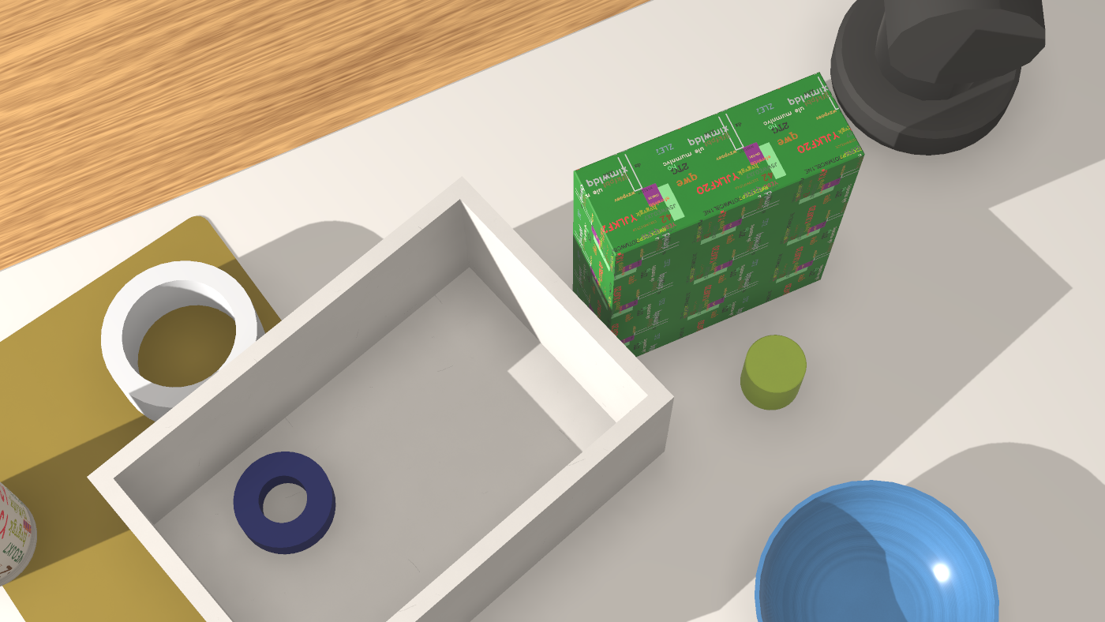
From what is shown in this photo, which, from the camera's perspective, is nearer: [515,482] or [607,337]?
[607,337]

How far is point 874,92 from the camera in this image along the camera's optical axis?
4.243 feet

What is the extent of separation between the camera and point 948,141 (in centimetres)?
129.1

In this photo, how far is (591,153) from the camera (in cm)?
131.7

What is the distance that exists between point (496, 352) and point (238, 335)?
17.5cm

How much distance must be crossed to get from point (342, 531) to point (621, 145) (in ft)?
1.120

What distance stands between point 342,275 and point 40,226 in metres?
1.213

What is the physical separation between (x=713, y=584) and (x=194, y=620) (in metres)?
0.341

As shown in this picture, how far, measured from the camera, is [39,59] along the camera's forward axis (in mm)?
2339

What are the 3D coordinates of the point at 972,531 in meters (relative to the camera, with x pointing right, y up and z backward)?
(0.269, -0.141, -1.173)

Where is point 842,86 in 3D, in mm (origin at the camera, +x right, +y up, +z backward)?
(206, 160, -1303)

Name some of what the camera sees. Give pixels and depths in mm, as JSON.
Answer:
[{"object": "cylinder", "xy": [773, 372], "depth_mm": 1216}, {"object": "box", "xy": [713, 215], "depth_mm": 1076}]

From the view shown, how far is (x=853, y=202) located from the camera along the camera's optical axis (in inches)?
51.26

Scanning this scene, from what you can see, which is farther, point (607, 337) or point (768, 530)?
point (768, 530)

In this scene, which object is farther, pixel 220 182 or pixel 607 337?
pixel 220 182

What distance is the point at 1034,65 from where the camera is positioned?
1.339 metres

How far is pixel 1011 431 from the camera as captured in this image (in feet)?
4.074

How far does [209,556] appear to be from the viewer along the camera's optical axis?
3.976ft
